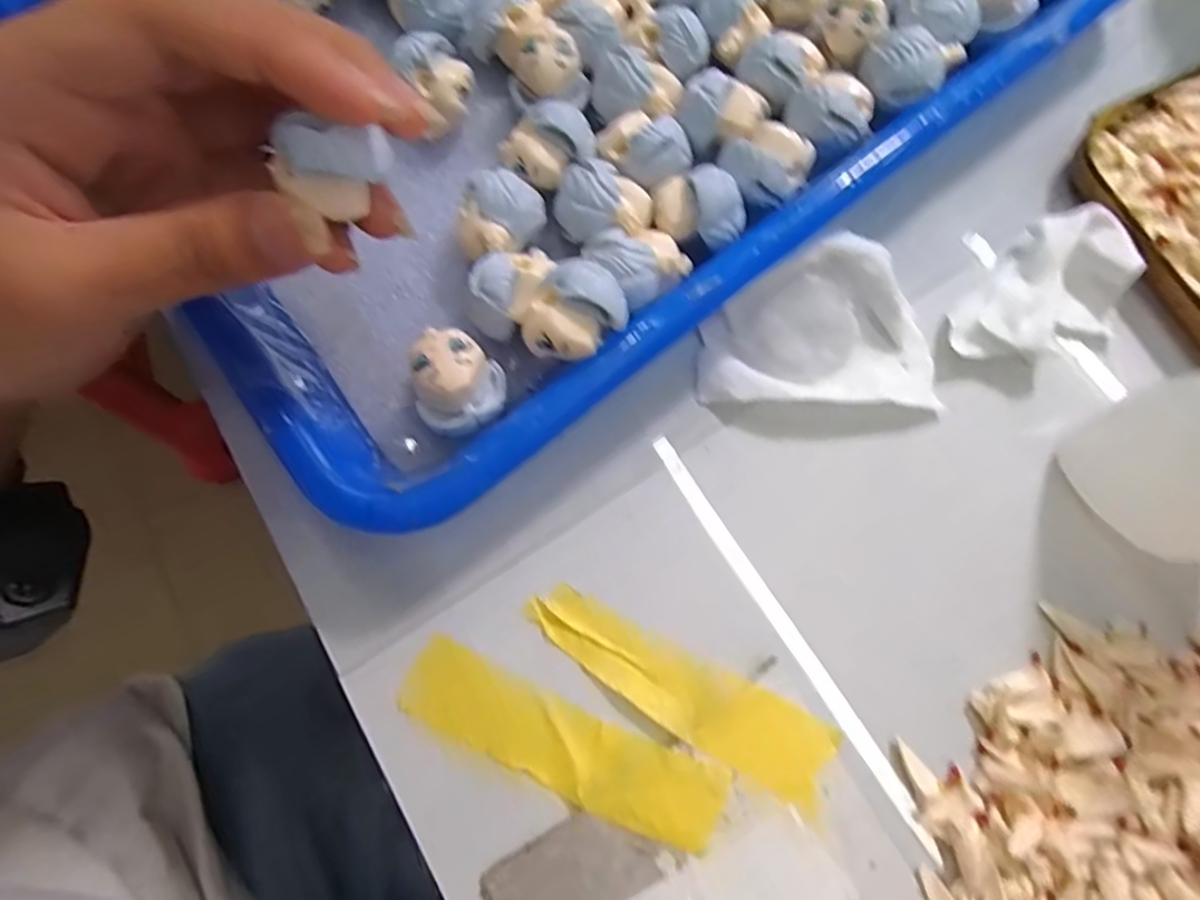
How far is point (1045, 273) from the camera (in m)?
0.196
